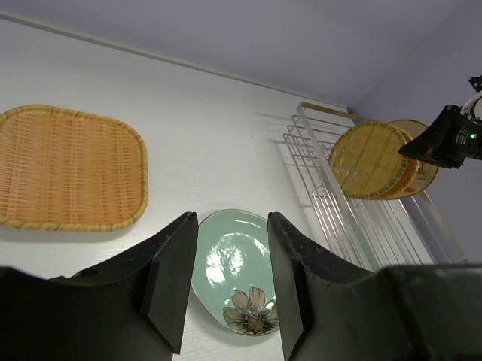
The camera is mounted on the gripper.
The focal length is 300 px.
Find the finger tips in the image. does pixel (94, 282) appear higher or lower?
lower
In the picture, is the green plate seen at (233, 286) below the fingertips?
yes
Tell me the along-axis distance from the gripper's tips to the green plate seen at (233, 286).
~75 mm
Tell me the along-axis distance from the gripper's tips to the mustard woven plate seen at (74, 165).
~188 mm
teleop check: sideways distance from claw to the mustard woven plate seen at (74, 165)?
222 mm to the left
